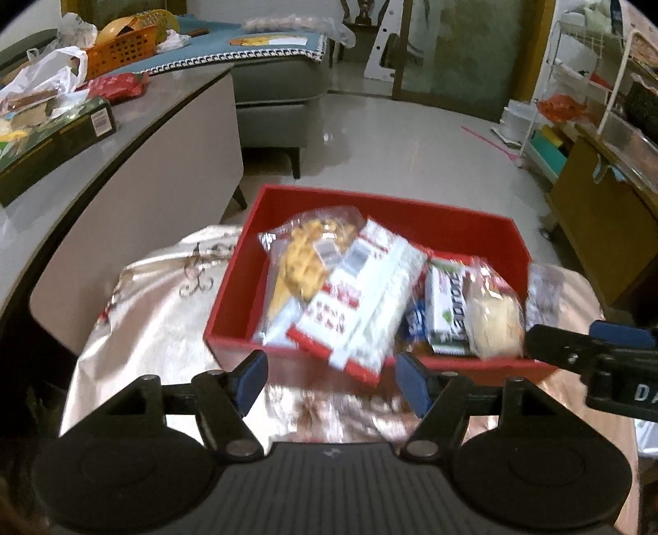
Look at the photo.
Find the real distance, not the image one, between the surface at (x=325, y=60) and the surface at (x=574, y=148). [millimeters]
Estimated: 716 mm.
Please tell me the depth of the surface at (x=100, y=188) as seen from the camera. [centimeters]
That's 23.5 cm.
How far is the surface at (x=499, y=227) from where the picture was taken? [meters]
Estimated at 0.311 m.
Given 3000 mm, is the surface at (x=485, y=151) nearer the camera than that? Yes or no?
Yes
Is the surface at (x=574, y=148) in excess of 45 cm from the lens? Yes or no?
Yes
